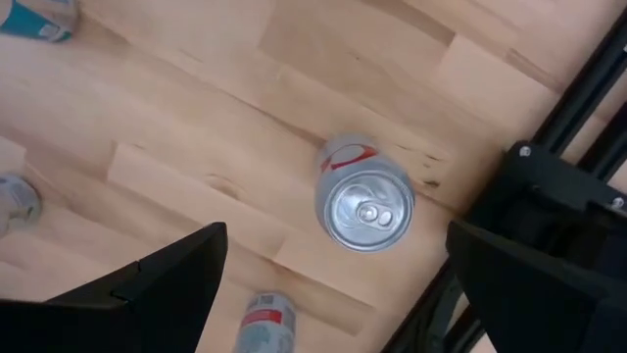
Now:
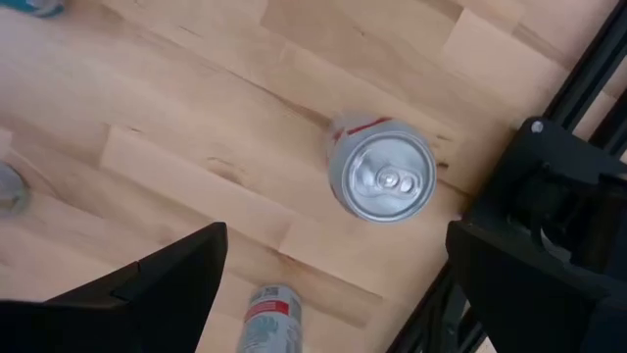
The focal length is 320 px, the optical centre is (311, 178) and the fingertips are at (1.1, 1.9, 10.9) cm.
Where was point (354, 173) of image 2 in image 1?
[336, 206]
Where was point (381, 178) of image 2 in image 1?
[361, 212]
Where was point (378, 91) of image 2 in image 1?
[371, 113]
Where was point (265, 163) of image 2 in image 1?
[261, 180]
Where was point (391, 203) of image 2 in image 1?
[370, 234]
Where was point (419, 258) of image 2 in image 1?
[408, 274]
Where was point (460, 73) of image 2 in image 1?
[452, 96]
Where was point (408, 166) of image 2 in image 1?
[387, 201]
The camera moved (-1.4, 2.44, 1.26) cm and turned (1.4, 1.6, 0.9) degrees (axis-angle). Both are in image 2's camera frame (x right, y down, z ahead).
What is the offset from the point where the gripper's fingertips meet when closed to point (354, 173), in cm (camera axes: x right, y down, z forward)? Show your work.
In image 1: (336, 206)
Lens distortion: small
Without the rotation = (336, 206) rotated by (-1.4, -1.6, -0.9) degrees = (328, 214)
Parallax in y = 214 − 173 = 41 px
Pixels from centre = 214 − 178 = 36 px
Depth = (focal length × move down − pixels from centre × move ahead) / parallax = (320 × 2.44 − 36 × 1.26) / 41 = (780.8 − 45.36) / 41 = 735.44 / 41 = 17.9 cm
Right of the camera = (x − centre x) × depth / focal length = (354 − 311) × 17.9 / 320 = 2.4 cm
Down from the camera = (y − centre y) × depth / focal length = (173 − 178) × 17.9 / 320 = -0.3 cm
Offset = (right, down, depth) − fingertips = (2.4, -0.3, 17.9) − (1.1, 1.9, 10.9) = (1.3, -2.2, 7.0) cm
Between the fingers? no
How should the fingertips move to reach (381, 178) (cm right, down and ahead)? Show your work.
In image 1: (361, 212)
Lens distortion: small
Without the rotation = (361, 212) rotated by (-1.4, -1.6, -0.9) degrees = (353, 219)
Parallax in y = 219 − 178 = 41 px
Pixels from centre = 219 − 178 = 41 px
Depth = (focal length × move down − pixels from centre × move ahead) / parallax = (320 × 2.44 − 41 × 1.26) / 41 = (780.8 − 51.66) / 41 = 729.14 / 41 = 17.8 cm
Right of the camera = (x − centre x) × depth / focal length = (381 − 311) × 17.8 / 320 = 3.9 cm
Down from the camera = (y − centre y) × depth / focal length = (178 − 178) × 17.8 / 320 = 0.0 cm
Offset = (right, down, depth) − fingertips = (3.9, 0.0, 17.8) − (1.1, 1.9, 10.9) = (2.8, -1.9, 6.9) cm
Between the fingers? no
